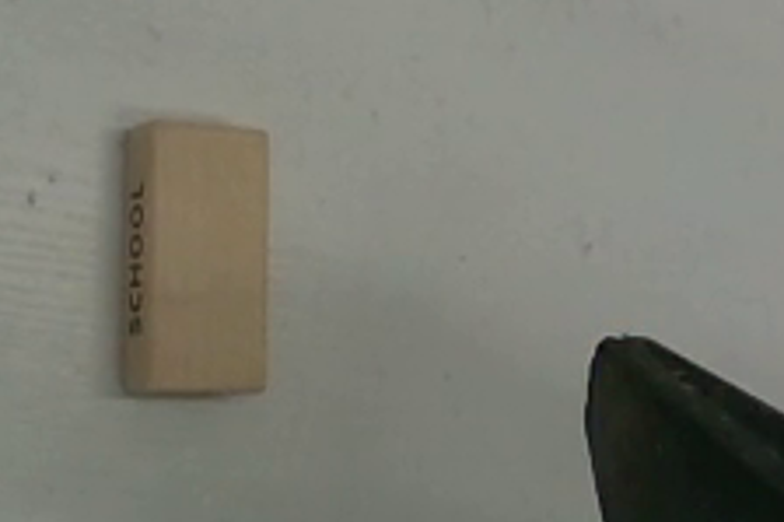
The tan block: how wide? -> 32 mm.
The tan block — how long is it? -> 59 mm.
